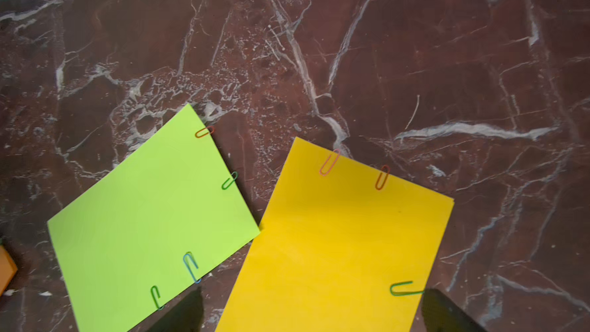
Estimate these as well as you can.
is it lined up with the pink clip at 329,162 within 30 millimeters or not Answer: yes
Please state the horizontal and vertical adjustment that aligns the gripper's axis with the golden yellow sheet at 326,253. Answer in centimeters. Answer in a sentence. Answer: The alignment correction needed for the golden yellow sheet at 326,253 in the end effector's frame is 1.2 centimeters to the right and 6.1 centimeters down.
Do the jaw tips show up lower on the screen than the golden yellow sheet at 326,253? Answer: Yes.
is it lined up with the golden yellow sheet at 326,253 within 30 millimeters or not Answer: no
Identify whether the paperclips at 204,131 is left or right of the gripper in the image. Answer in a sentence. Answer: The paperclips at 204,131 lies to the gripper's left.
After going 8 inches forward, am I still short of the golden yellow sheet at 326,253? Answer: no
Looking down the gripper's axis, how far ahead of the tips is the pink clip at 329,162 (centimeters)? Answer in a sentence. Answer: Measured along the approach axis, the fingertips are short of the pink clip at 329,162 by 13.3 centimeters.
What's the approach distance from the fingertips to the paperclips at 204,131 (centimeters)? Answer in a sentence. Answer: Moving straight along its axis, the tool tip reaches the level of the paperclips at 204,131 after 17.2 centimeters.
